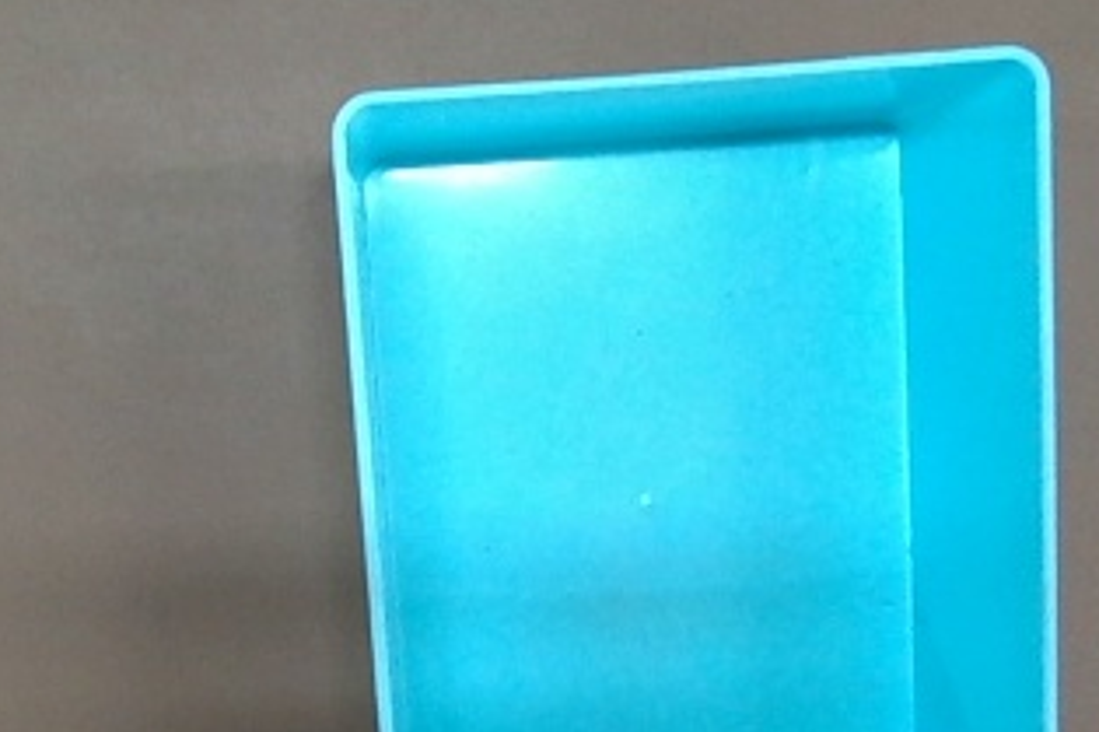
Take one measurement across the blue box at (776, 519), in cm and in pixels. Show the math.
Actual size ≈ 26.1 cm
Endpoints: (370, 549), (1054, 500)
Apparent size = √((1054 - 370)² + (549 - 500)²) = 686 px
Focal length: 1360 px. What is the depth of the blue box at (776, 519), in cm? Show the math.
Distance from the camera = focal length × actual size / apparent size = 1360 × 26.1 / 686 = 51.7 cm
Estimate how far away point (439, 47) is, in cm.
54.4
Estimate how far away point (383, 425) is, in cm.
56.2
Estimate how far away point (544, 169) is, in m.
0.552
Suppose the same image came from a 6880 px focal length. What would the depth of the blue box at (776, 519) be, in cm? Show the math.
Distance from the camera = focal length × actual size / apparent size = 6880 × 26.1 / 686 = 261.8 cm
